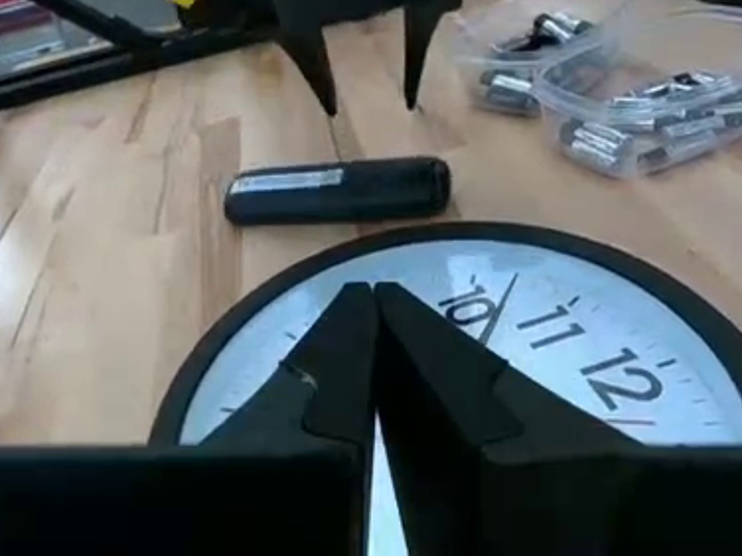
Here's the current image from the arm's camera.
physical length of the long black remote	13.8 cm
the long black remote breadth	3.6 cm
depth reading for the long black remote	36.6 cm
